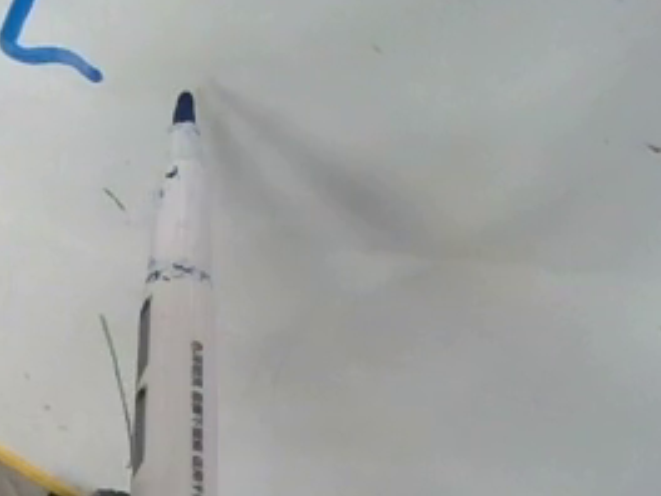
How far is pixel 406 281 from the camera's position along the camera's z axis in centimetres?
18.1

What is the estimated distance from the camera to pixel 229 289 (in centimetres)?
19.7

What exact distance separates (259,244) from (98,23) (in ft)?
0.148

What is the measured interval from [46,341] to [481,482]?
0.098 m

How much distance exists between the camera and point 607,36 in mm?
141

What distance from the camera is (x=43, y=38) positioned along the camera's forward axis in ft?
0.567

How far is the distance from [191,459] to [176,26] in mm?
69

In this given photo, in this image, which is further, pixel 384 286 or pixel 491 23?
pixel 384 286

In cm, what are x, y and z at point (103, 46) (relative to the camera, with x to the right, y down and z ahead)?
(-3.5, -3.1, 17.0)

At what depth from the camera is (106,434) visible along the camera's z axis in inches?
9.95

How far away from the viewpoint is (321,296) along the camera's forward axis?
0.191 meters

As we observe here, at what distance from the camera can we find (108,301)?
0.703 feet

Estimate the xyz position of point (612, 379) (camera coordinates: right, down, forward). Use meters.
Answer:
(0.045, 0.022, 0.179)

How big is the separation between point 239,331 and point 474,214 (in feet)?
0.190

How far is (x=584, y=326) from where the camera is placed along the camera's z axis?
6.85 inches

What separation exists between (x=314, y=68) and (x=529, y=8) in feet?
0.105

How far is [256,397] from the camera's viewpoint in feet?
0.714

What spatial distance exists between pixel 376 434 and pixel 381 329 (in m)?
0.031

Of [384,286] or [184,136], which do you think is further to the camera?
[384,286]

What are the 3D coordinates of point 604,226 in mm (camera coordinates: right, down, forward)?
(38, -2, 160)
